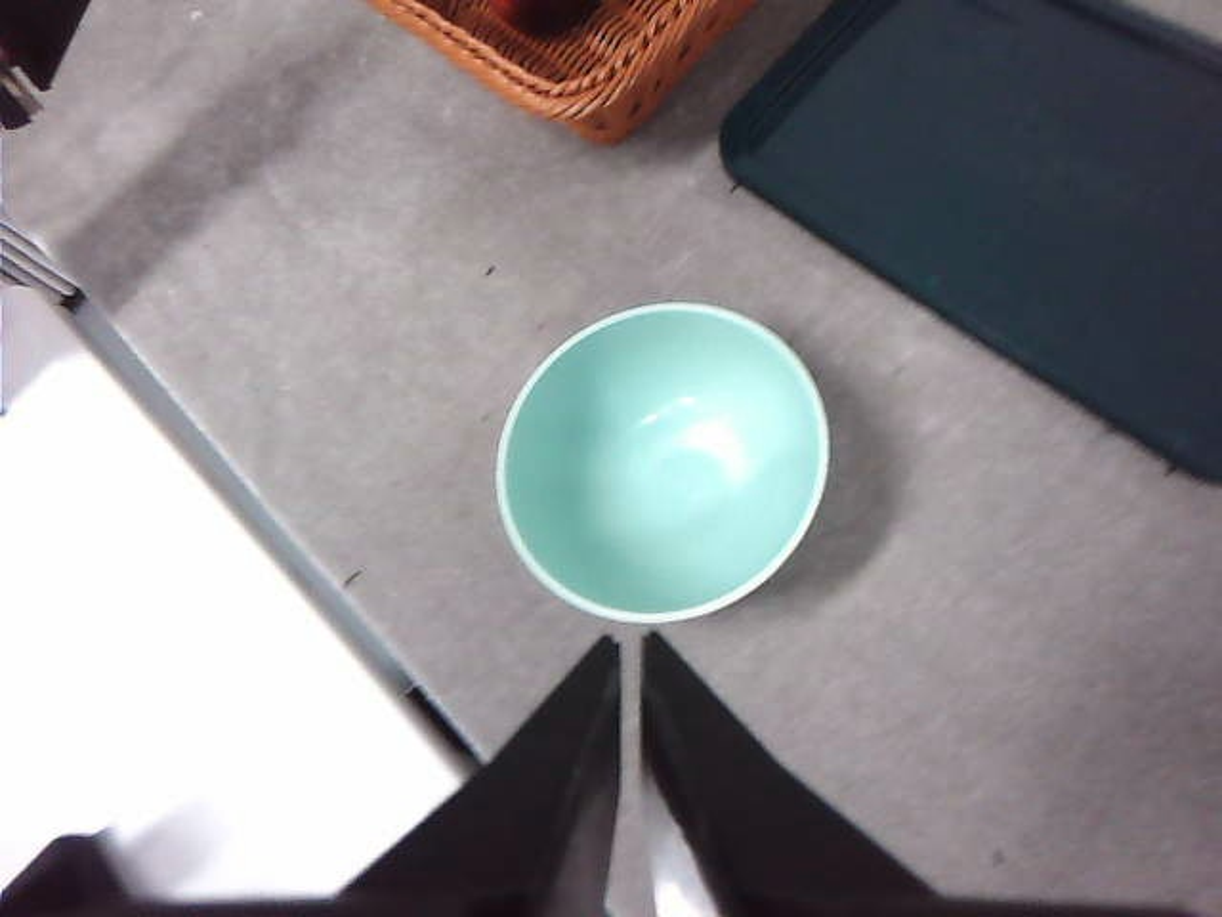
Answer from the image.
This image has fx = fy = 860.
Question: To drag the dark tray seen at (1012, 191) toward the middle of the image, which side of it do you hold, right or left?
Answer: left

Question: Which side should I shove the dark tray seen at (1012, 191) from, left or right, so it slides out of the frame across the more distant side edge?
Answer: right

